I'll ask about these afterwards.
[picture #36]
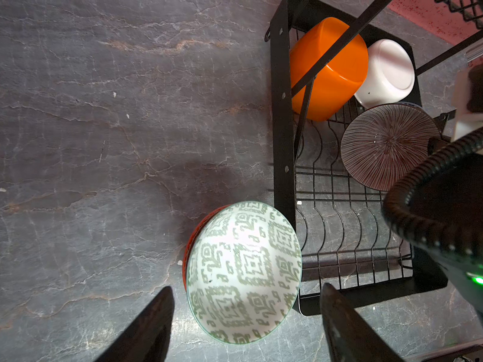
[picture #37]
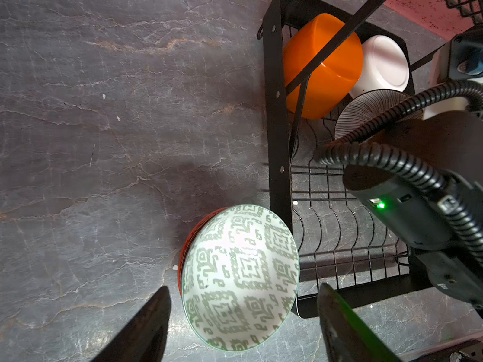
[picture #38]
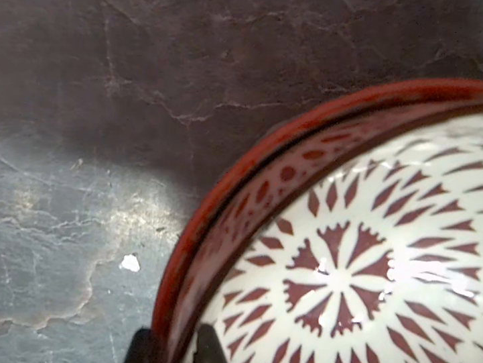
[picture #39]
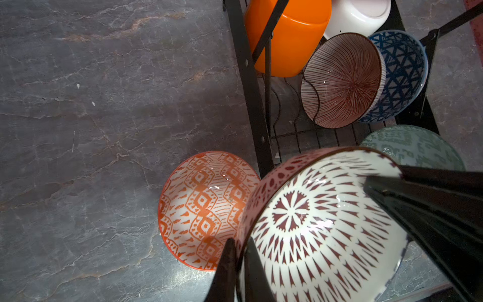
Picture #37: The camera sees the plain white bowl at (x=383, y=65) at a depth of 32.6 cm.
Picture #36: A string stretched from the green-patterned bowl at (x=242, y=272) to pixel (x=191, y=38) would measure 30.9 cm.
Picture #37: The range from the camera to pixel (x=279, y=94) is 27.1 cm.
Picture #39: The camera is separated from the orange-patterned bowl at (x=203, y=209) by 22.4 cm.
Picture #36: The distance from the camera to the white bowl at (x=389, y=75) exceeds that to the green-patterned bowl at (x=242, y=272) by 10.6 cm.
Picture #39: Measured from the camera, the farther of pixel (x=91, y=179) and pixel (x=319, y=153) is pixel (x=91, y=179).
